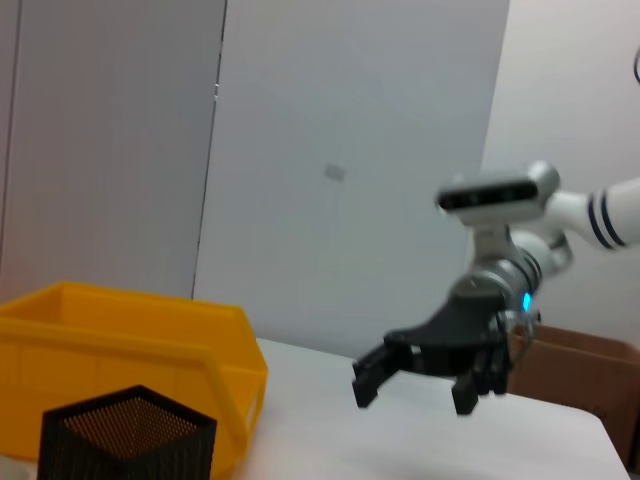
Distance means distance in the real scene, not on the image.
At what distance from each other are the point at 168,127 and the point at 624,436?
2228 millimetres

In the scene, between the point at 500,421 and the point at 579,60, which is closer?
the point at 500,421

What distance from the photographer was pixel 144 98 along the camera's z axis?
727 millimetres

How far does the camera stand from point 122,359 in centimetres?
46.8

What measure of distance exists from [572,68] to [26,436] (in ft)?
7.785

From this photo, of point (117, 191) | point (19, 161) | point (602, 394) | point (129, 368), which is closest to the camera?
point (129, 368)

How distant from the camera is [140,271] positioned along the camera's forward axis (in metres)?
0.781

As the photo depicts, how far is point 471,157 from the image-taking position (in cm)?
83.7

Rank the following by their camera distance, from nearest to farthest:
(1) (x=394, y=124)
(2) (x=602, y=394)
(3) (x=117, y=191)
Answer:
1. (3) (x=117, y=191)
2. (1) (x=394, y=124)
3. (2) (x=602, y=394)

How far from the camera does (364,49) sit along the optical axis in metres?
0.848

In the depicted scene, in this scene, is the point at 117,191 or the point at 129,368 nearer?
the point at 129,368

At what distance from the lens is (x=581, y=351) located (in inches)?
92.22

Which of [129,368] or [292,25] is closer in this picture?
[129,368]

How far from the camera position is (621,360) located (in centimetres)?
230.6

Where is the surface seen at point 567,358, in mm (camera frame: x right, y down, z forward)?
(967, 441, 2341)

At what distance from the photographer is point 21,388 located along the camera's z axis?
47.9 cm

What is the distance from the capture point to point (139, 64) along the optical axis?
70.6 cm

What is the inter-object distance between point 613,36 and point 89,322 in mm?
2372

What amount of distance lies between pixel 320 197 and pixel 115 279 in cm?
30.9

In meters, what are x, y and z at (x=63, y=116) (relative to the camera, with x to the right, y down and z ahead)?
(-0.243, -0.123, 0.599)

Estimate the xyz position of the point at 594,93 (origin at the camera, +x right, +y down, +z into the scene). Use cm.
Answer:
(107.6, -57.3, 235.5)

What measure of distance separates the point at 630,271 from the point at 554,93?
0.814m

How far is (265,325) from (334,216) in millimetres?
196
